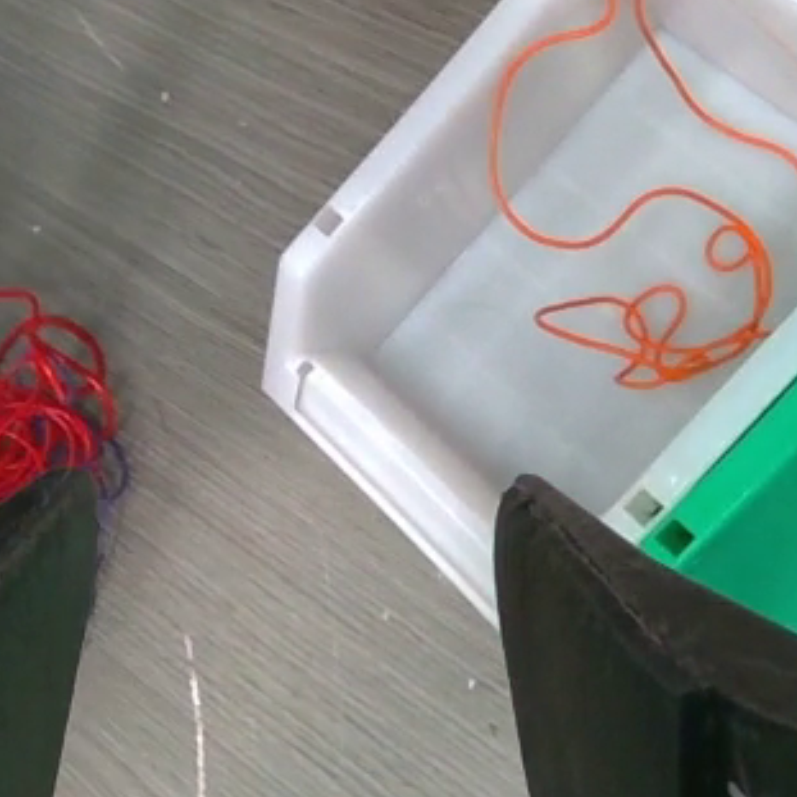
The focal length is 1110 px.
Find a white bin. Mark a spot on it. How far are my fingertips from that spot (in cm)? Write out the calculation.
Where the fingertips would meet: pixel (286, 497), depth: about 14.9 cm
White bin: pixel (431, 388), depth: about 36.5 cm
Forward = object depth - fingertip depth = 36.5 - 14.9 = 21.6 cm
Right of the fingertips: about 4.3 cm
Down from the fingertips: about -1.0 cm
Straight-line distance = sqrt(forward^2 + right^2 + down^2) = sqrt(21.6^2 + 4.3^2 + (-1.0)^2) = 22.0 cm
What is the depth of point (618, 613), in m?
0.09
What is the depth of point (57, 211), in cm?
43.6
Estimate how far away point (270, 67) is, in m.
0.41
